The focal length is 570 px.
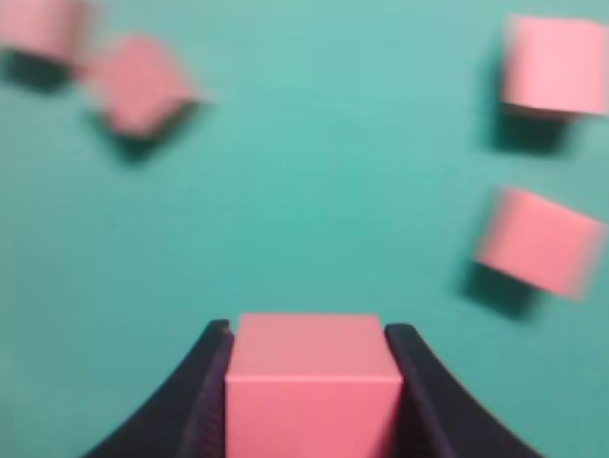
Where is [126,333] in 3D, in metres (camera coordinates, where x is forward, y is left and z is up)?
(0.263, 0.080, -0.047)

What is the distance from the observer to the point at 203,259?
0.833 ft

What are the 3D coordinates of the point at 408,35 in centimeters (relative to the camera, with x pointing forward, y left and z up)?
(23.4, -4.3, 8.1)

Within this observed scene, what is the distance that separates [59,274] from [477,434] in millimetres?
231

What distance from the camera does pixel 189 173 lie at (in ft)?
0.826

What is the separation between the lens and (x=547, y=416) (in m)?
0.238

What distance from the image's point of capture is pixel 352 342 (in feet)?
0.377

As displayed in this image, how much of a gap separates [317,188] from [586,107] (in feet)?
0.353

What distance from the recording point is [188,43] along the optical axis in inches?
9.74

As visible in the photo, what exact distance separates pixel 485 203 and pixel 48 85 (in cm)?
20.2

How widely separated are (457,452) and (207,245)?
19.0 cm

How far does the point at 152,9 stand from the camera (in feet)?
0.819

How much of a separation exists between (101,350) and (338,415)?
193 mm

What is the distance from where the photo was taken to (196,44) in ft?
0.810

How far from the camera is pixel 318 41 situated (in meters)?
0.239

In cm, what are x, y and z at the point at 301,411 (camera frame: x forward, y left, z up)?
(10.2, 0.0, -3.2)

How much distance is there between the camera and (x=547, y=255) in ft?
0.683

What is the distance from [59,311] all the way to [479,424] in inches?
9.13
